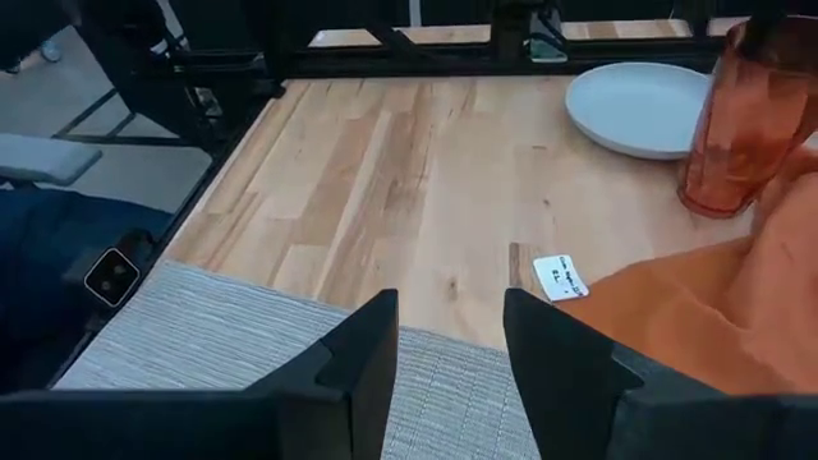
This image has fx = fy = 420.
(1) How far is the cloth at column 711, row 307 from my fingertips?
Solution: 0.29 meters
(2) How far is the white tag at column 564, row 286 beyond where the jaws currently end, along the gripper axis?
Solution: 0.23 meters
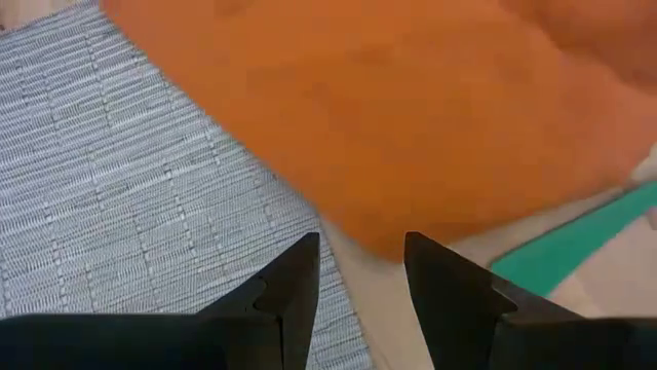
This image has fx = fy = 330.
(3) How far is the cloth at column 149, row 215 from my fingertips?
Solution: 0.10 meters
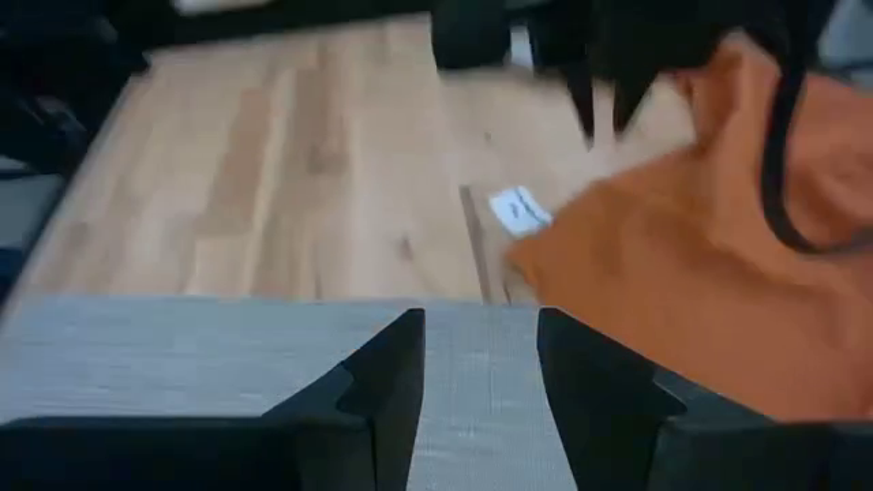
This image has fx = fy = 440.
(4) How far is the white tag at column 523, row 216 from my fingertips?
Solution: 0.26 meters
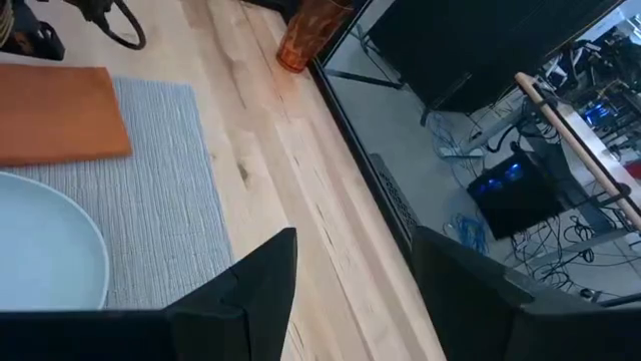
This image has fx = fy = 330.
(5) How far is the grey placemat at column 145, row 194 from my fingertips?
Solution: 0.32 meters
